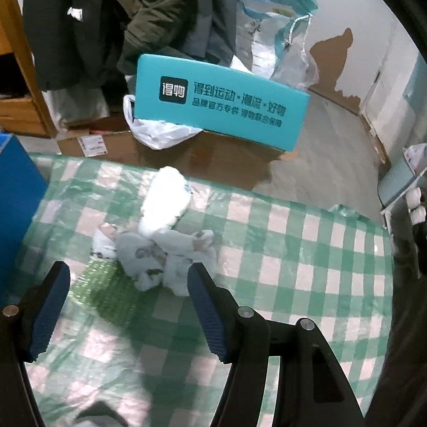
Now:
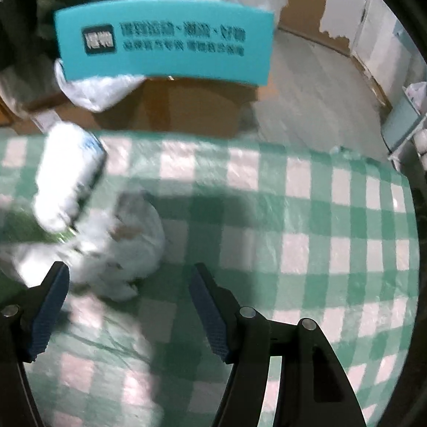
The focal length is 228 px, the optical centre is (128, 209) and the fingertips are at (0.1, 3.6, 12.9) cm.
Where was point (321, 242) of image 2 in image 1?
[322, 271]
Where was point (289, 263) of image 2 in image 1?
[300, 283]
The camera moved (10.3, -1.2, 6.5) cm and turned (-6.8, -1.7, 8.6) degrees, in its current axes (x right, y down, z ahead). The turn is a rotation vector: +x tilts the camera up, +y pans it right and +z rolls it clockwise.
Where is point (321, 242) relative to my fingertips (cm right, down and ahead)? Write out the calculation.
In image 1: (322, 271)
Lens distortion: too large to triangulate
Depth ≈ 15.6 cm
Right of the camera ≈ 18.3 cm
Down from the camera ≈ 3.1 cm
Offset = (right, down, depth) − fingertips = (18.3, 3.1, 15.6) − (0.1, 3.6, 12.9) = (18.2, -0.5, 2.7) cm
If I closed now, would that point be between the fingertips? no
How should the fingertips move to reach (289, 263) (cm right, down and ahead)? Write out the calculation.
In image 1: (300, 283)
Lens distortion: too large to triangulate
Depth ≈ 16.1 cm
Right of the camera ≈ 14.3 cm
Down from the camera ≈ 4.8 cm
Offset = (right, down, depth) − fingertips = (14.3, 4.8, 16.1) − (0.1, 3.6, 12.9) = (14.2, 1.2, 3.2) cm
If I closed now, would that point be between the fingertips? no
